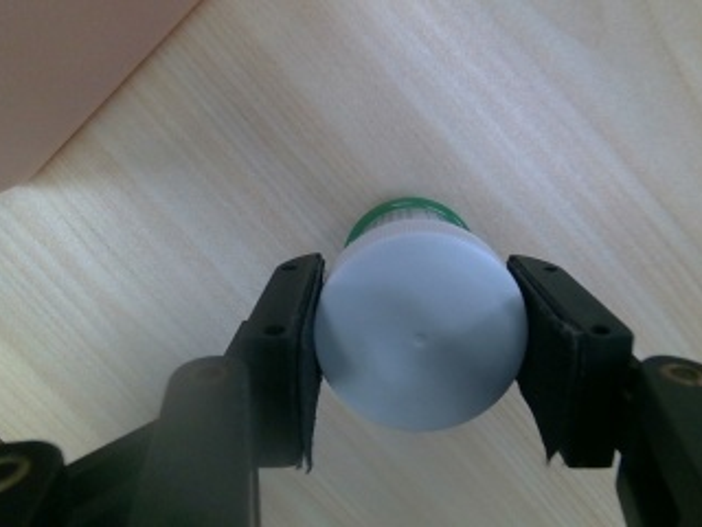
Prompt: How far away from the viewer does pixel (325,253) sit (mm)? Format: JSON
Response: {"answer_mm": 153}

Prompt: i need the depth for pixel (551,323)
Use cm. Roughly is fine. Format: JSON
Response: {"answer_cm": 8}

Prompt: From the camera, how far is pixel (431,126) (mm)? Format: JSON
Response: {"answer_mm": 140}

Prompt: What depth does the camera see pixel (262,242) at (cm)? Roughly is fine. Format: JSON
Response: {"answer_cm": 15}

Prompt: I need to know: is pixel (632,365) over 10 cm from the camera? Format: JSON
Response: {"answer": false}

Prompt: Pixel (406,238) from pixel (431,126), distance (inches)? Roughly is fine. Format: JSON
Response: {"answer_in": 3}

